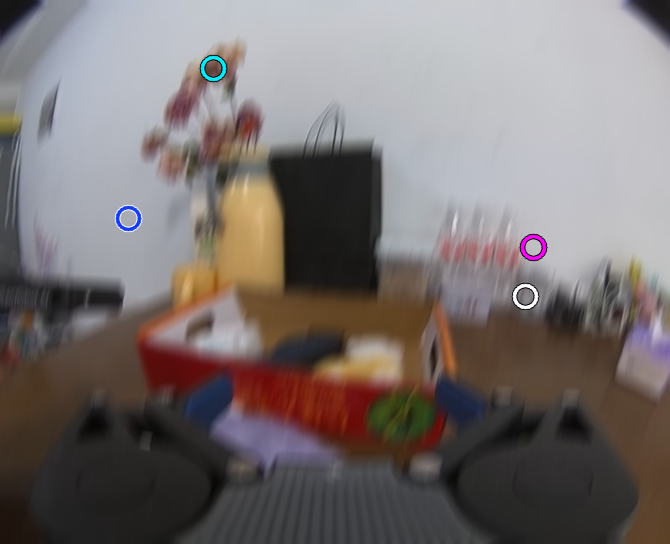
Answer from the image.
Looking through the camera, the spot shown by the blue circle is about 38.6 inches away.
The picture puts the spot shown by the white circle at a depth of 24.0 inches.
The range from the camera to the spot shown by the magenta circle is 24.0 inches.
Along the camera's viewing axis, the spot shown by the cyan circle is 16.0 inches out.
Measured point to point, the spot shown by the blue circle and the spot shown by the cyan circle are 32.3 inches apart.
